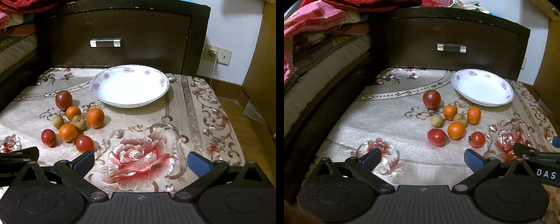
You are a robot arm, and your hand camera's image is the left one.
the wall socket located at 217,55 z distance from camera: 69 centimetres
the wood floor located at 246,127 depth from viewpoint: 64 centimetres
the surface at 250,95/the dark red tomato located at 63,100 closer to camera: the dark red tomato located at 63,100
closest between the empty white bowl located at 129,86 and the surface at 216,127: the surface at 216,127
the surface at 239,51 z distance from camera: 64 centimetres
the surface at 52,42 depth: 39 centimetres
